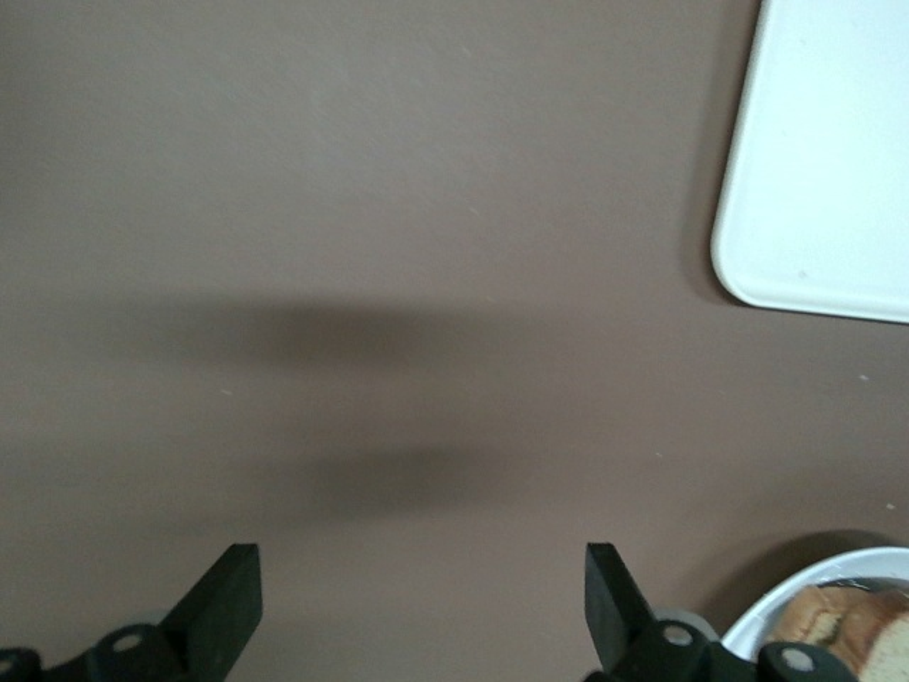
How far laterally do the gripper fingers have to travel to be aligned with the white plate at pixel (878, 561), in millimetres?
About 258 mm right, I think.

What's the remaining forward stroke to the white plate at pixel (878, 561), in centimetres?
I'd say 15.3 cm.

